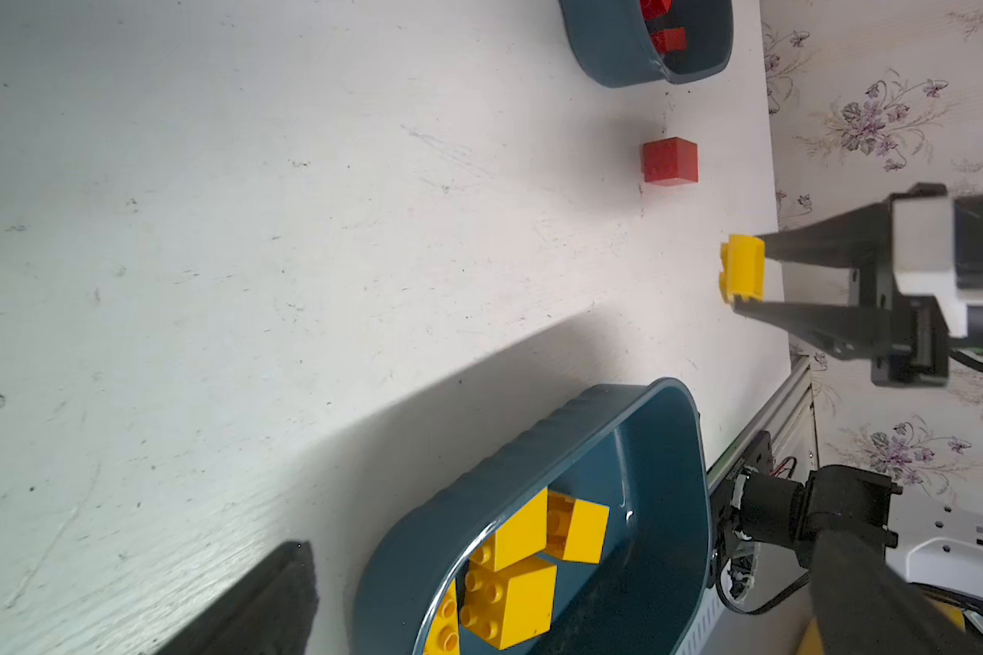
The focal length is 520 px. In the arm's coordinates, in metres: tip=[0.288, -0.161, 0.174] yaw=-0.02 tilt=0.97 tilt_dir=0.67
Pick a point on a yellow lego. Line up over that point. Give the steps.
Yellow lego: pixel (510, 598)
Spot straight below the gripper: (245, 438)
Offset right in the image: about 0.117 m
Offset up in the image: about -0.091 m
Image right, in the arm's axes = (cos(yaw), sin(yaw)) = (cos(-0.02), sin(-0.02)) = (1.000, -0.020)
Image up, in the arm's axes = (-sin(yaw), cos(yaw)) = (0.020, 1.000)
Move = offset right * image right + offset up * image up = 0.117 * (1.000, -0.020) + (-0.091) * (0.020, 1.000) = (0.115, -0.093) m
New position = tip + move = (0.288, -0.161) + (0.115, -0.093) = (0.403, -0.254) m
Length of the move = sqrt(0.115^2 + (-0.093)^2) = 0.148 m
Already lined up (within 0.02 m)? 0.148 >= 0.02, so no
